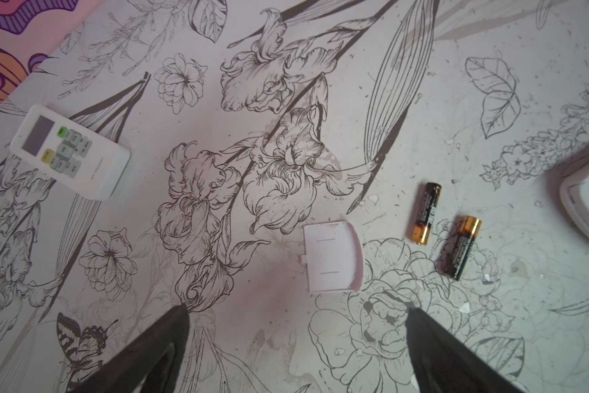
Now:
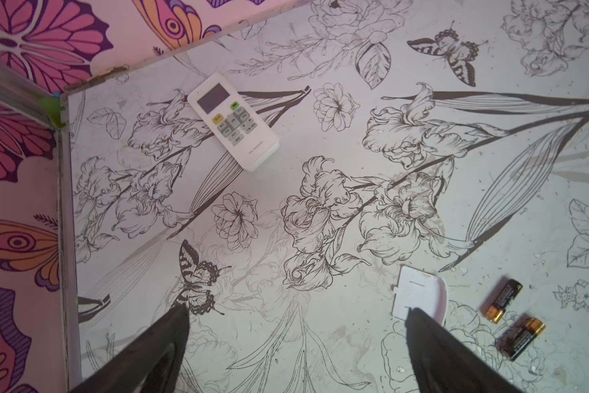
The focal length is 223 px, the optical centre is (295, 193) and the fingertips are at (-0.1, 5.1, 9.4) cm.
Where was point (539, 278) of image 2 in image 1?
[459, 167]
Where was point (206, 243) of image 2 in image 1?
[83, 305]
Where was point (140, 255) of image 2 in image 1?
[14, 355]
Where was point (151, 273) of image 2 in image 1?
[32, 371]
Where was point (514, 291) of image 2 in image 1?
[433, 196]
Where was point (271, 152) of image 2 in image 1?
[120, 166]
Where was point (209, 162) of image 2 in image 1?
[64, 209]
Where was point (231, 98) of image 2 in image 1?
[57, 125]
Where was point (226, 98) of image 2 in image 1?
[51, 128]
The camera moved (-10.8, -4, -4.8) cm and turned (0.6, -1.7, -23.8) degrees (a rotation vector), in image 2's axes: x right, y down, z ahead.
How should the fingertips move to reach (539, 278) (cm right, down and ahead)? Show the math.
Match in image 1: (459, 167)
Lens distortion: small
Without the rotation = (459, 167) rotated by (-0.6, 1.7, 23.8) degrees = (465, 240)
Shift in x = 465 − 539 = -74 px
Pixels from centre = 465 − 295 = 170 px
Depth = (focal length × move right − pixels from centre × move ahead) ÷ shift = (223 × (-10.8) − 170 × (-4.8)) ÷ (-74) = (-2408.4 − (-816)) ÷ (-74) = -1592.4 ÷ (-74) = 21.5 cm
Right of the camera ≈ 23.6 cm
Down from the camera ≈ 7.6 cm
From the fingertips = (right, down, depth) − fingertips = (23.6, 7.6, 21.5) − (-0.1, 5.1, 9.4) = (23.7, 2.5, 12.1) cm
Between the fingers? no
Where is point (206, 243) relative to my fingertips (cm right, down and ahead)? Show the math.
Match in image 1: (83, 305)
Lens distortion: small
Without the rotation = (83, 305) rotated by (-0.6, 1.7, 23.8) degrees = (68, 213)
Shift in x = 68 − 206 = -138 px
Pixels from centre = 68 − 295 = -227 px
Depth = (focal length × move right − pixels from centre × move ahead) ÷ shift = (223 × (-10.8) − (-227) × (-4.8)) ÷ (-138) = (-2408.4 − 1089.6) ÷ (-138) = -3498 ÷ (-138) = 25.3 cm
Right of the camera ≈ -10.1 cm
Down from the camera ≈ 5.2 cm
From the fingertips = (right, down, depth) − fingertips = (-10.1, 5.2, 25.3) − (-0.1, 5.1, 9.4) = (-10.0, 0.1, 15.9) cm
Between the fingers? no
